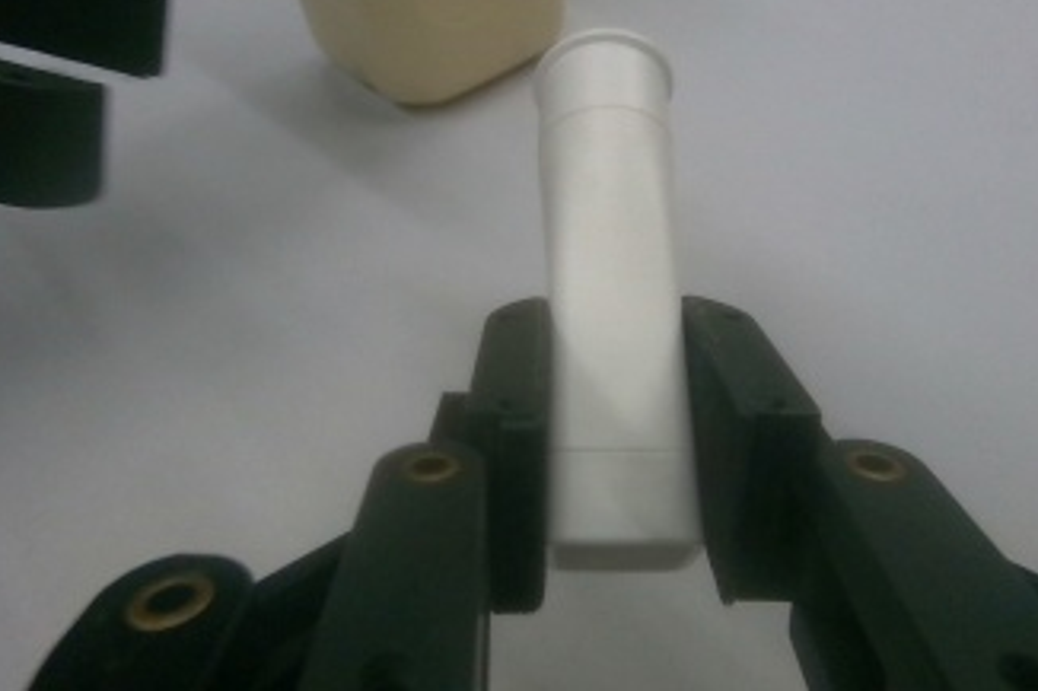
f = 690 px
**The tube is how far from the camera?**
~8.5 centimeters

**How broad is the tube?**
~1.6 centimeters

